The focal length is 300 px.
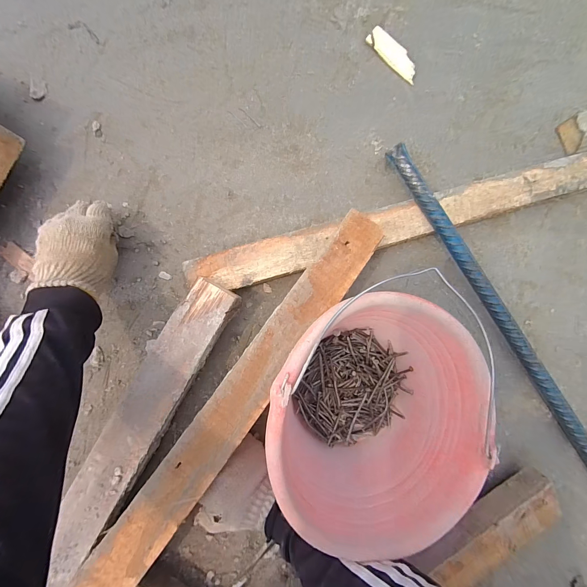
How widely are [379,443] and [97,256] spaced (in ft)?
1.443

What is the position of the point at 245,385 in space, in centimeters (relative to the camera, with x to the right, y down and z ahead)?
(-5.6, 10.6, 34.3)

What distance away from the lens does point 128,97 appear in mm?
471

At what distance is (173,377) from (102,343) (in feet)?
0.477

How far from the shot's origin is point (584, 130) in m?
0.487

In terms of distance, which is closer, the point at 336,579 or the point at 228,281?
the point at 336,579

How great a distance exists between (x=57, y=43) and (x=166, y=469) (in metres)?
0.657

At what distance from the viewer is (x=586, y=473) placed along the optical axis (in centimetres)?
47.1

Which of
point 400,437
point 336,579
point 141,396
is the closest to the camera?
point 336,579

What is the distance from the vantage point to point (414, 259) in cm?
48.1

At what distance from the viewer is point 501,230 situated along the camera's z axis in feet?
1.644

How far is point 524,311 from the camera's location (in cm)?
49.0

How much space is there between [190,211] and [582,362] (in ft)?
2.229

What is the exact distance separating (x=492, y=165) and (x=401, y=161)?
0.650ft

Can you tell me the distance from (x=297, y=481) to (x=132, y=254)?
389mm

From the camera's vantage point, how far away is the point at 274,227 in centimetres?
46.8

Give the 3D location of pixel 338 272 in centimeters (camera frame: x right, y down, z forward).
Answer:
(5.6, -2.6, 36.6)

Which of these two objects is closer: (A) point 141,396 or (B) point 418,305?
(B) point 418,305

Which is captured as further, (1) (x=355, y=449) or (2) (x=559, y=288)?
(2) (x=559, y=288)

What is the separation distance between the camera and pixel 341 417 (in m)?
0.421

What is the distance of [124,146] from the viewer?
46.3 centimetres

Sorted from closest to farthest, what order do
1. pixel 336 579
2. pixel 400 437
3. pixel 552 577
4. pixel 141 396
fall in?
pixel 336 579 → pixel 141 396 → pixel 400 437 → pixel 552 577

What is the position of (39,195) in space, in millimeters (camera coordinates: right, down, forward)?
(-383, -147, 448)
